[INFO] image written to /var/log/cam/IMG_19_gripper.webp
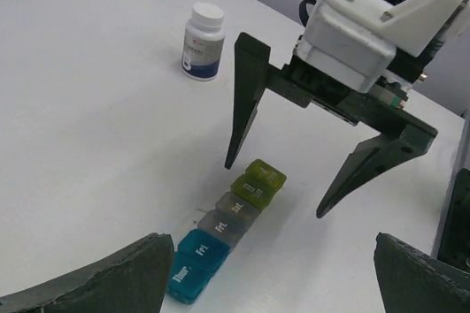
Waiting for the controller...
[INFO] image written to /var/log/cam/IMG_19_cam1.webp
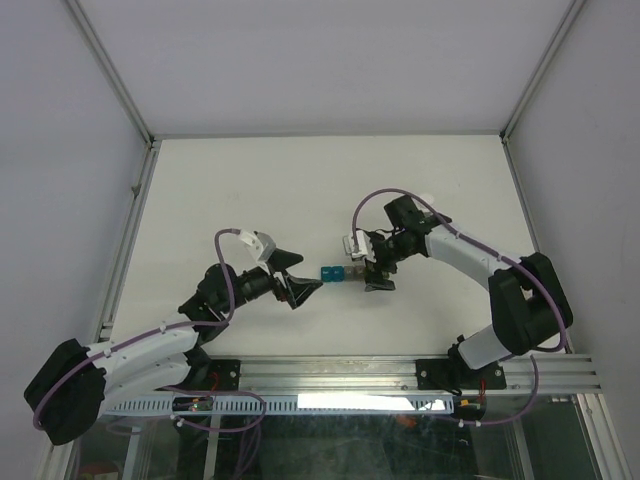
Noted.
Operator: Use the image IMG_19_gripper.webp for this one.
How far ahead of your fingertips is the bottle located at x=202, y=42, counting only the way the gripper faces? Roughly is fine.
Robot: 35 cm
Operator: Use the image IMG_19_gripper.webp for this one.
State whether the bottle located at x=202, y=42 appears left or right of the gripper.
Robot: left
